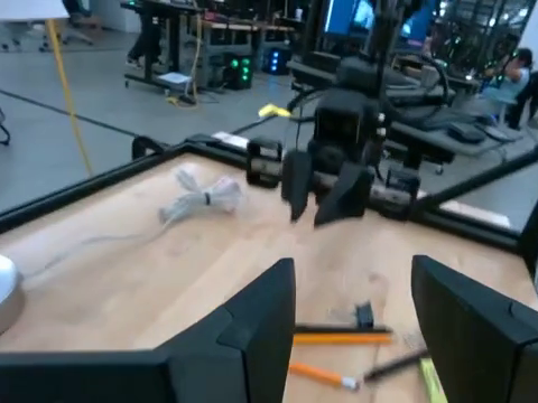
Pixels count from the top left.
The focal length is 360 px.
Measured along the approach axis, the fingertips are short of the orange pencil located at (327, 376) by seven inches.
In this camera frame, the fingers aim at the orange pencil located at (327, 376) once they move down.
